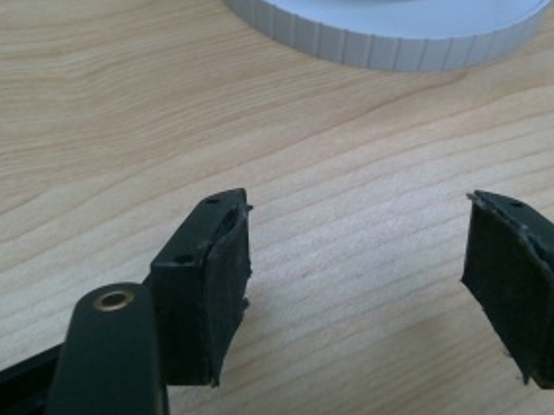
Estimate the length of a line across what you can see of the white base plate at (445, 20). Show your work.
Actual span ≈ 12.3 cm
Opposite edges: (243, 17), (539, 17)
Span in pixels = 539 - 243 = 296 px
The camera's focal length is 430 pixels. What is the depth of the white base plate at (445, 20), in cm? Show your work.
Distance from the camera = focal length · actual span / span in pixels = 430 · 12.3 / 296 = 17.9 cm
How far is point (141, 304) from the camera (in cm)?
6.4
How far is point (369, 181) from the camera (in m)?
0.139
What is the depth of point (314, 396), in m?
0.103
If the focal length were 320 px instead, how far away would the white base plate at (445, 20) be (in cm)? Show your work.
Distance from the camera = focal length · actual span / span in pixels = 320 · 12.3 / 296 = 13.3 cm
